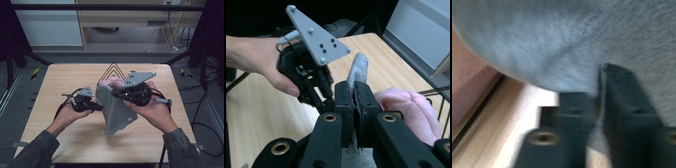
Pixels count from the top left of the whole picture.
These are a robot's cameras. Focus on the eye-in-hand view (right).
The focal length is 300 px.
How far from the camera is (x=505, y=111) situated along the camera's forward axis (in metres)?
0.230

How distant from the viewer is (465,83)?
200 millimetres

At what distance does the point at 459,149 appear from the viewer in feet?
0.698

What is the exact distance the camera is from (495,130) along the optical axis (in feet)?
0.728

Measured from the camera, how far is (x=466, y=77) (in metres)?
0.196

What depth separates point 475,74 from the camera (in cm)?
20.5

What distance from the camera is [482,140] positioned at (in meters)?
0.217

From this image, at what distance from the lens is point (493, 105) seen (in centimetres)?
23.2

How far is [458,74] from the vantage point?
18.2 cm
